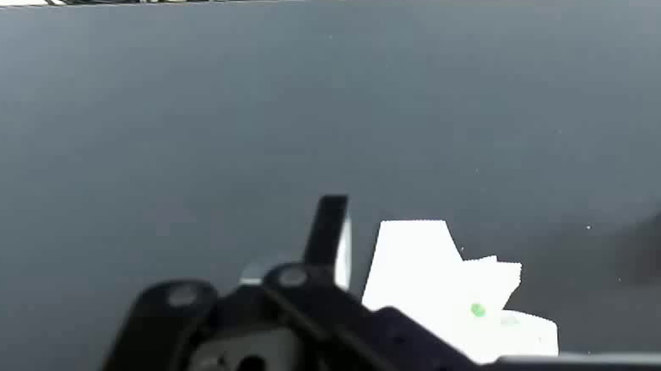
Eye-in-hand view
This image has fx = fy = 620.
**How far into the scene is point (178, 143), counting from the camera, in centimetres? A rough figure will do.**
48cm

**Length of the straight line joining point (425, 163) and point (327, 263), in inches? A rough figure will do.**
15in

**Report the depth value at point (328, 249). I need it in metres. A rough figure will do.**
0.13m

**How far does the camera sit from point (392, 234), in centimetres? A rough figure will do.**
51cm

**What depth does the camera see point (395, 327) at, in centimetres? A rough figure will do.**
10cm

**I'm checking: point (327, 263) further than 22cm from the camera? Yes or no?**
no

